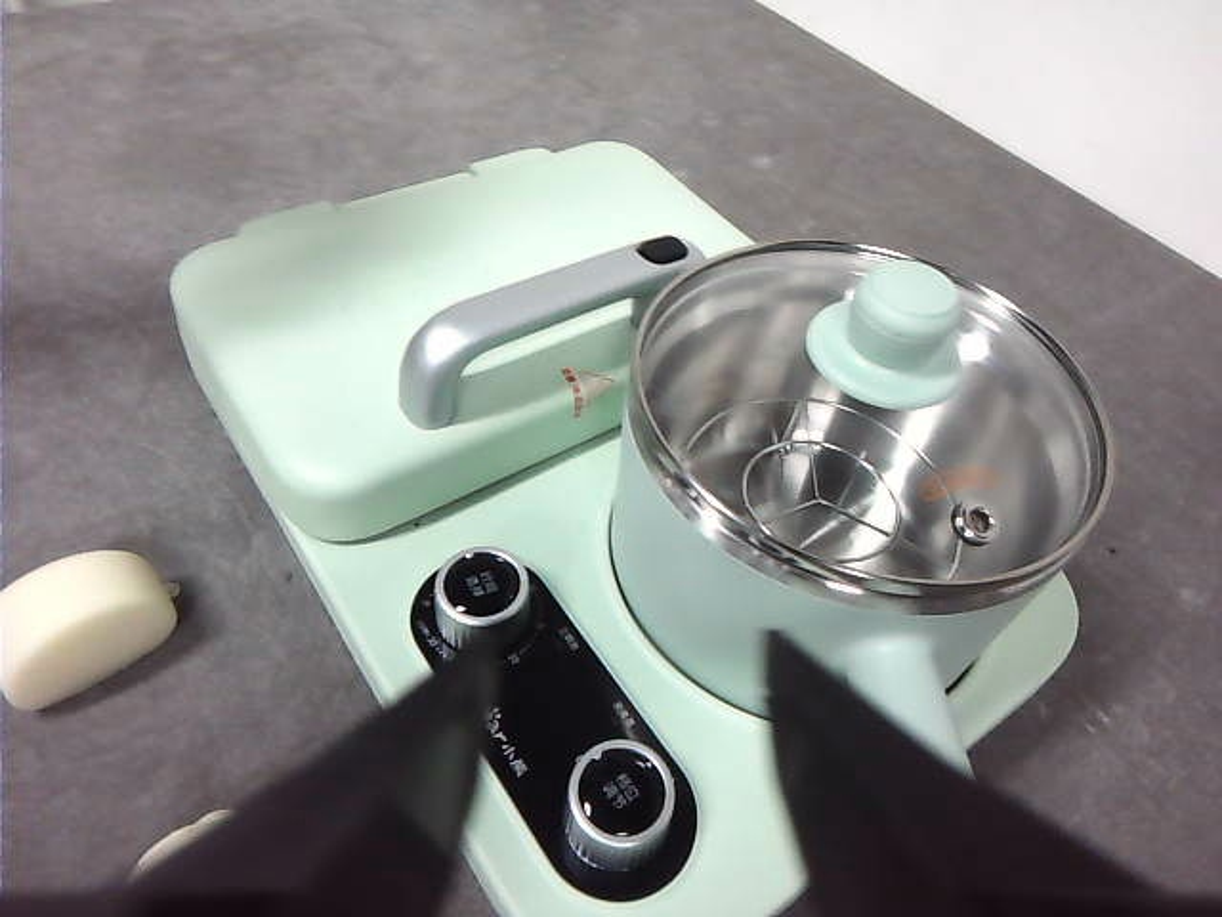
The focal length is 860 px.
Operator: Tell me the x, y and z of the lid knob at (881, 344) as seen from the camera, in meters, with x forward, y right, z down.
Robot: (0.252, 0.075, -0.032)
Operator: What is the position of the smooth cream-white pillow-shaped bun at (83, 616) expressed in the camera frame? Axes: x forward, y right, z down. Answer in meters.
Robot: (0.316, -0.198, 0.059)
